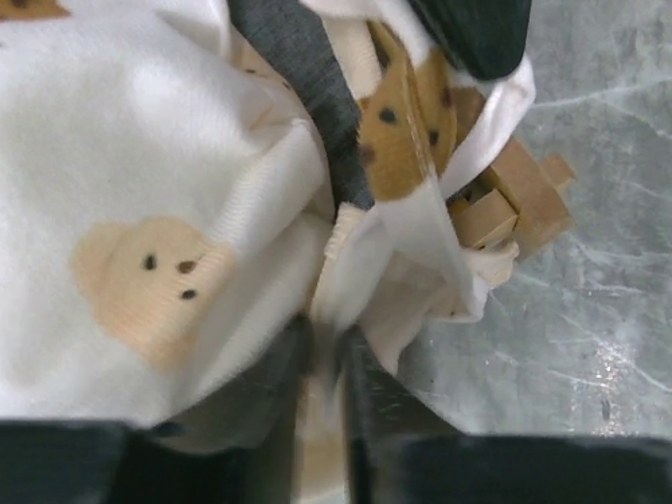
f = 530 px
Checking: how far is the spot at pixel (x=433, y=278) from my camera right now? 13.6 centimeters.
How far back from the lens is the spot at pixel (x=496, y=26)? Roughly 9.6 centimeters from the viewpoint.
Is the spot at pixel (x=172, y=342) further back in the scene than the spot at pixel (x=308, y=301)? No
depth check: the spot at pixel (x=160, y=292) beyond the spot at pixel (x=614, y=79)? No
Guess how far the spot at pixel (x=43, y=343) is from the lens. Approximately 9.9 centimeters.
Any idea how far the spot at pixel (x=433, y=278) is from the spot at pixel (x=43, y=343)? Around 8.9 centimeters, point to point.
Estimate, in the real 3D scene, the distance from the spot at pixel (x=160, y=292) to the spot at pixel (x=496, y=26). It comes to 8.4 centimeters.
